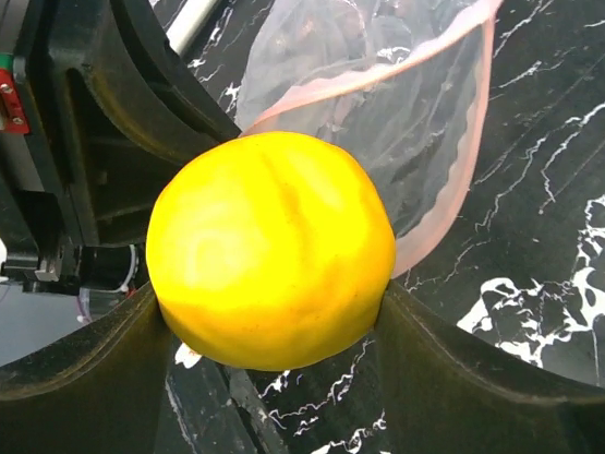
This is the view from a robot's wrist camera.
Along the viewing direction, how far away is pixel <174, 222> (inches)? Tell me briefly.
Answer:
About 4.7 inches from the camera.
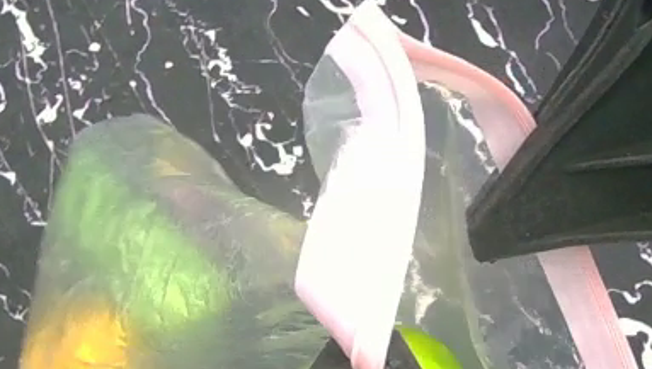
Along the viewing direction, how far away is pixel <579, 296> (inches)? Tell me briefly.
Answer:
About 8.7 inches from the camera.
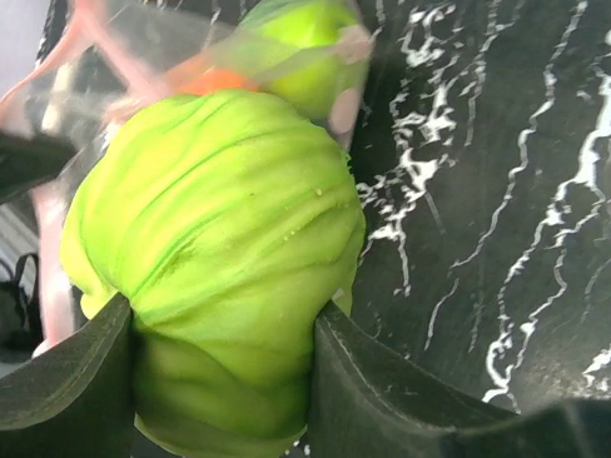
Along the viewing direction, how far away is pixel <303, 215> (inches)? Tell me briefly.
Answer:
About 4.9 inches from the camera.
